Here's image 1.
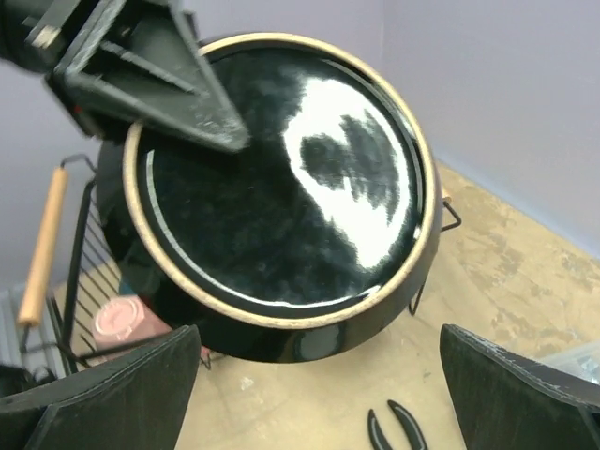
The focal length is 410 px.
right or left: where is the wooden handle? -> left
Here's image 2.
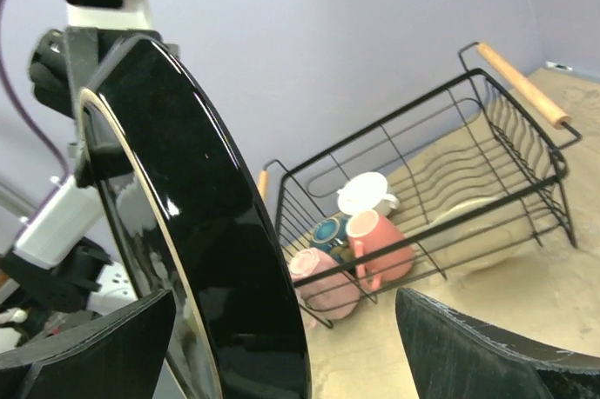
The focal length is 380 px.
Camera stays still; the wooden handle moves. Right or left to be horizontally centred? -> left
